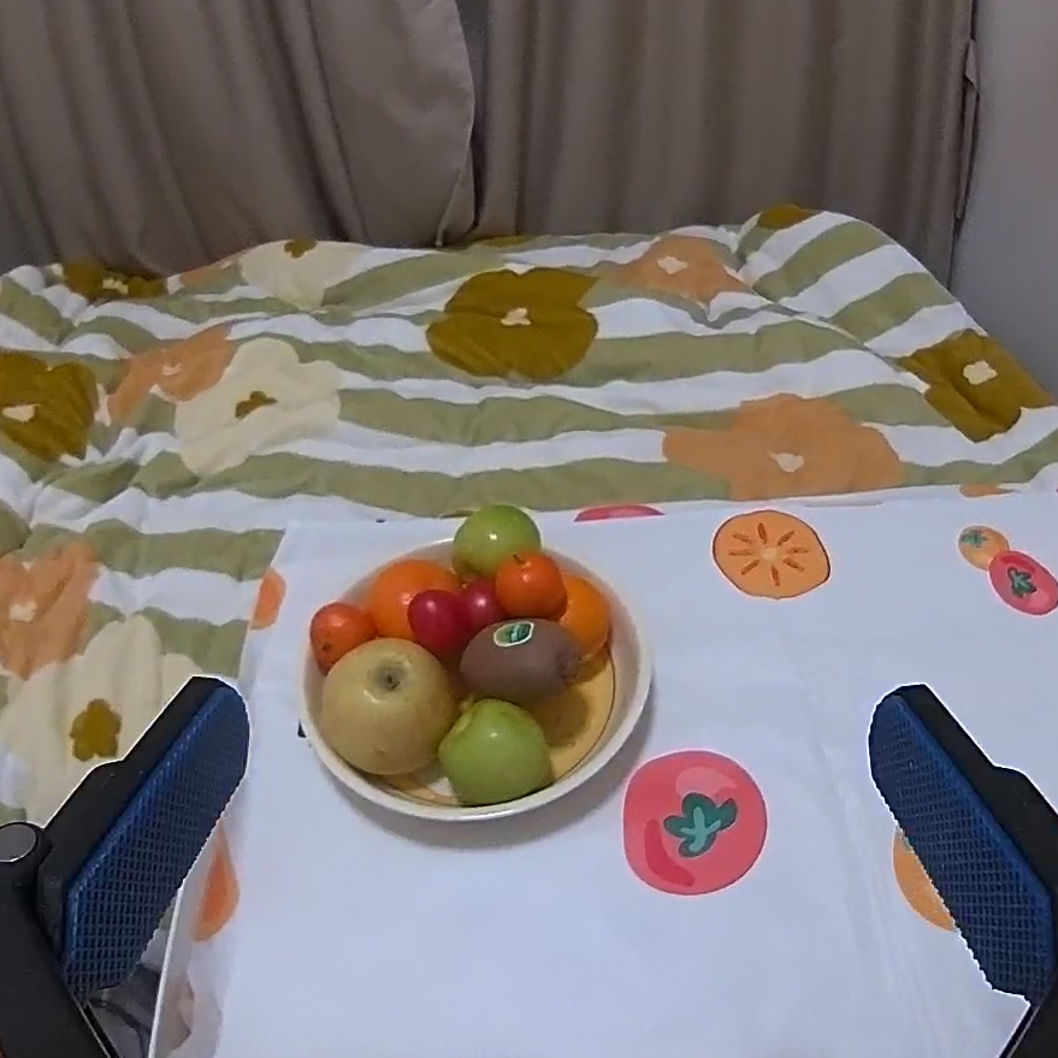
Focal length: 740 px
Q1. For my lab report, what is the width of the kiwi at [524, 658] in cm? Leave out the unit.
A1. 4.2

Q2. Q: distance between the kiwi at [524, 658] and the flowered quilt at [130, 436] in cm? Leave out the unit.
A2. 82.8

Q3. Determine whether the flowered quilt at [130, 436] or the white cloth at [424, 994] is closer to the camera.
A3. white cloth

Q4. If I'm looking through this camera, how far away is the kiwi at [524, 658] in cm? Leave out the unit.
A4. 35.2

